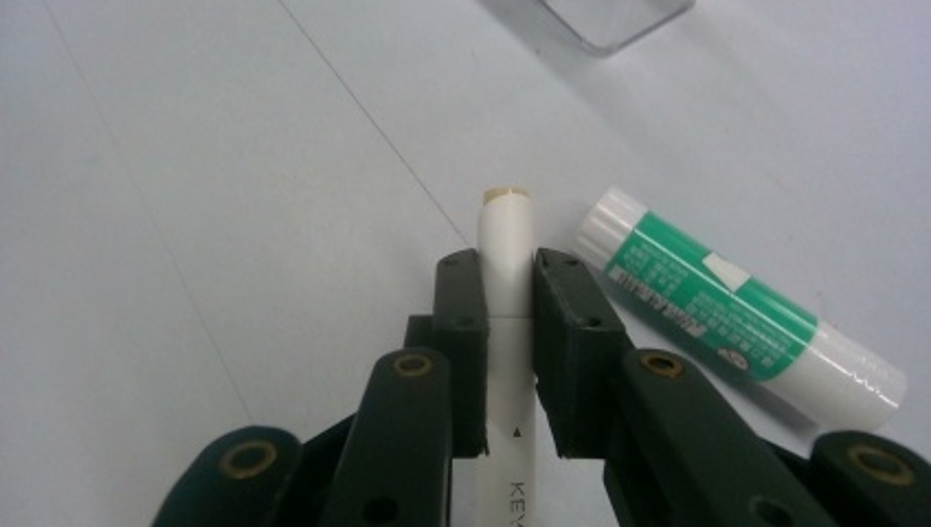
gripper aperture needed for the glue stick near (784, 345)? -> 1.0 in
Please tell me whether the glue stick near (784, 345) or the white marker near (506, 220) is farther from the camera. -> The glue stick
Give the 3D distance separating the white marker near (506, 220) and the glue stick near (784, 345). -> 3.7 in
